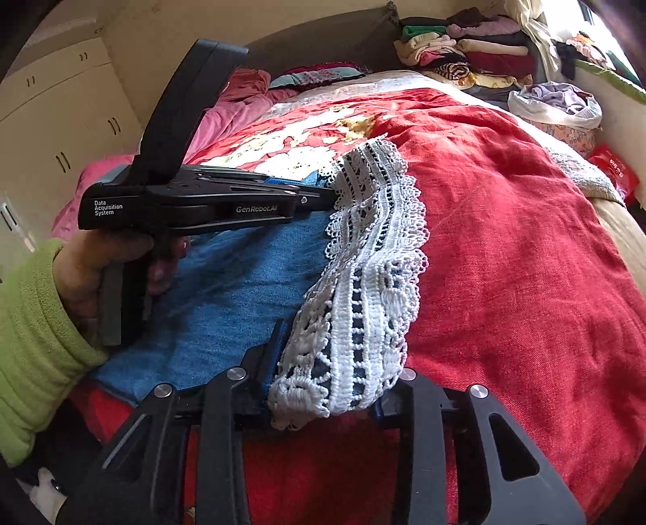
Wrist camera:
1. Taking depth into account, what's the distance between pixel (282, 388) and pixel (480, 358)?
0.082 m
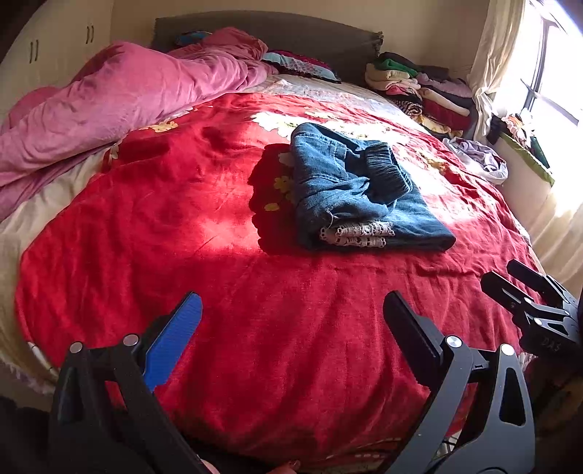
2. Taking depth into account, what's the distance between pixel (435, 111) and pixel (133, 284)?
1.995 m
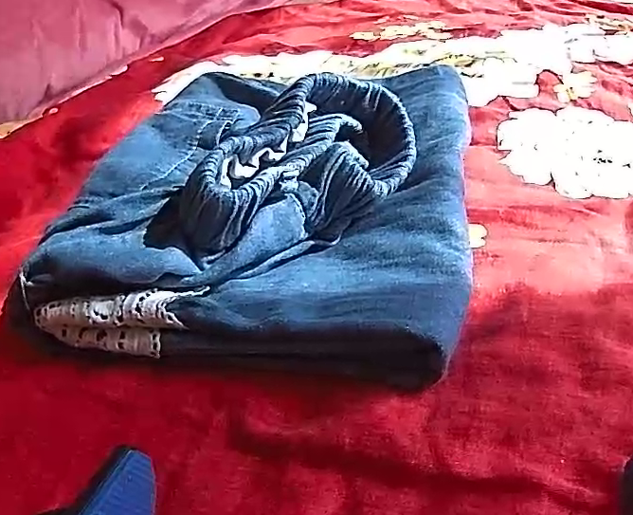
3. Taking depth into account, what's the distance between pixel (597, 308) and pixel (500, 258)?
0.050 m
